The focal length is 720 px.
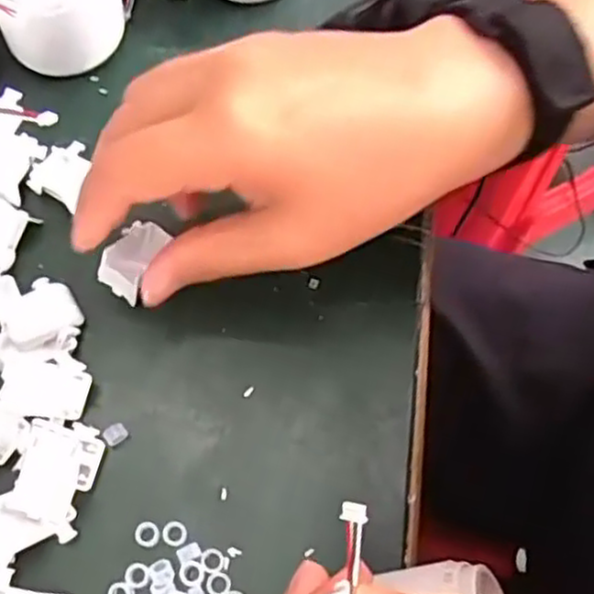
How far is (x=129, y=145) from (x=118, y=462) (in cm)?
12.1

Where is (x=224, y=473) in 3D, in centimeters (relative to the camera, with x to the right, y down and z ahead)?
(-2.8, 6.8, 27.1)

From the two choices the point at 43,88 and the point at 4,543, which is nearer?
the point at 4,543

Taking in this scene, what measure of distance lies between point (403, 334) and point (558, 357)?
0.18 metres

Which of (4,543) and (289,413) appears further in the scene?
(289,413)

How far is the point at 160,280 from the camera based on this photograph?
26.3cm

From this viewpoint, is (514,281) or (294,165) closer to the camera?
(294,165)

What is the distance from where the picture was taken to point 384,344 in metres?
0.29

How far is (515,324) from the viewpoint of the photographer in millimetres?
447

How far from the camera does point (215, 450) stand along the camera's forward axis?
0.900 ft

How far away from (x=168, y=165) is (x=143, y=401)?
102mm

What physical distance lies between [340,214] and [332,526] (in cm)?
11.5

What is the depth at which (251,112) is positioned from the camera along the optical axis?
8.64 inches

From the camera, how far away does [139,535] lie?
25.7 cm

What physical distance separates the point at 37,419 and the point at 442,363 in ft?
0.83

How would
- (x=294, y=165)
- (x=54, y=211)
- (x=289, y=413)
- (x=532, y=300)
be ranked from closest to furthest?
(x=294, y=165), (x=289, y=413), (x=54, y=211), (x=532, y=300)

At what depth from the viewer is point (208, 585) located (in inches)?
9.85

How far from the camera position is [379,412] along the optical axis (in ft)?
0.93

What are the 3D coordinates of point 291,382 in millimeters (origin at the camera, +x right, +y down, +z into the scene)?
(-3, 35, 286)

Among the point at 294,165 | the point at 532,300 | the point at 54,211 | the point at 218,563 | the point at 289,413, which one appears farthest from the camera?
the point at 532,300

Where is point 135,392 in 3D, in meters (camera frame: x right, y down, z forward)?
(-0.066, 0.039, 0.283)

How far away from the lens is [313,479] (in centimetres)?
27.3

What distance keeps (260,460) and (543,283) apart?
0.864ft
